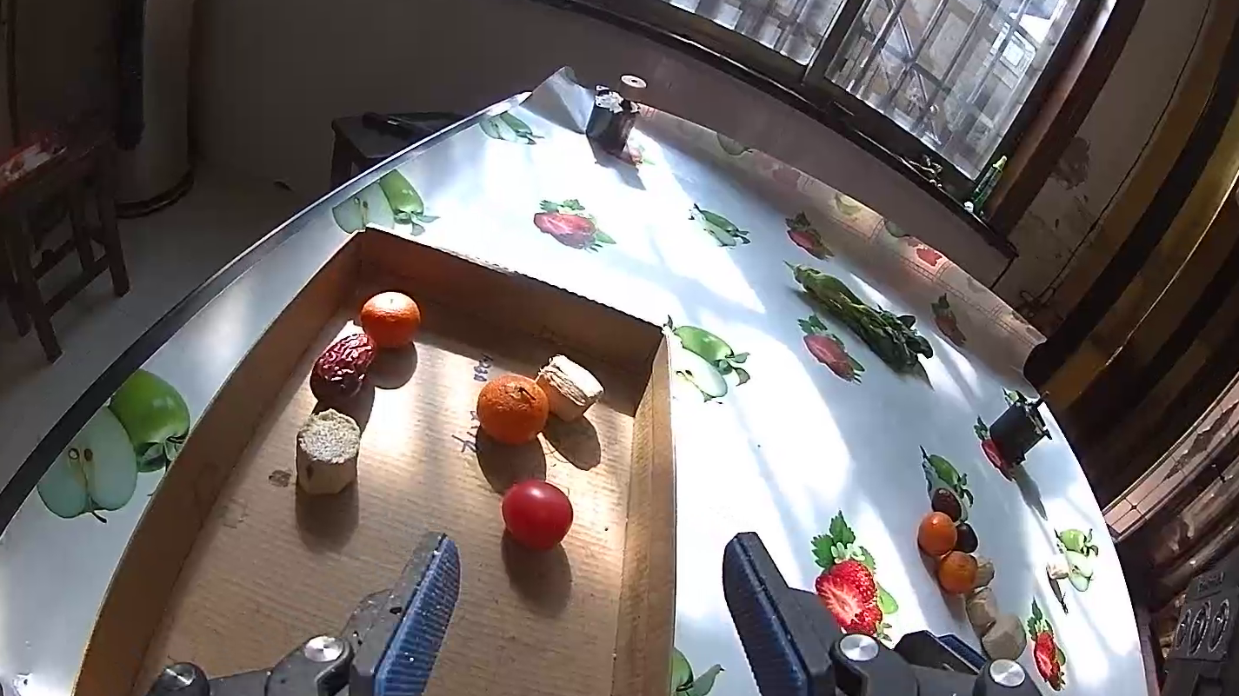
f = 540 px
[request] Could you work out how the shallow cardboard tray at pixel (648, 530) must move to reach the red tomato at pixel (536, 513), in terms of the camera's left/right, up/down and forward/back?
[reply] Left 2.0 in, up 0.5 in, back 0.9 in
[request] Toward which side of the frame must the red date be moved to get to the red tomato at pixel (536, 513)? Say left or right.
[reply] Right
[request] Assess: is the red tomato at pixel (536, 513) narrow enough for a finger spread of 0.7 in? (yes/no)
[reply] No
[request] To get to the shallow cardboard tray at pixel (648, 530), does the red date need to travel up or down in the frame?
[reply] Down
